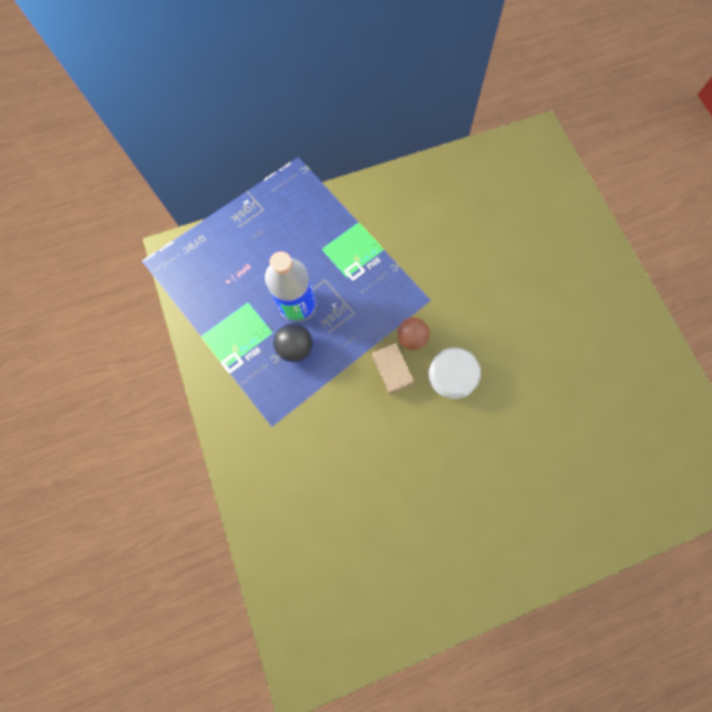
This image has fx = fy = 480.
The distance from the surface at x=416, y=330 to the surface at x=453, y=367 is 4 inches.
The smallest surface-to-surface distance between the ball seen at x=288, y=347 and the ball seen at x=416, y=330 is 6 inches.
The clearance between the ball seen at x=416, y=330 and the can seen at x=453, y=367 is 1 inch.
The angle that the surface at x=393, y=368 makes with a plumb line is 90 degrees.
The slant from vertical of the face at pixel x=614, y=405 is 90 degrees.
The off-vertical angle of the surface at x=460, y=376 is 90 degrees.
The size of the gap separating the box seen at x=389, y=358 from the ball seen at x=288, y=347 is 4 inches.
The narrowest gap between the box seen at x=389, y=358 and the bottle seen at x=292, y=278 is 5 inches.
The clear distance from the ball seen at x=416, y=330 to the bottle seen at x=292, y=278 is 6 inches.
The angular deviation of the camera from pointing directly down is 16 degrees.
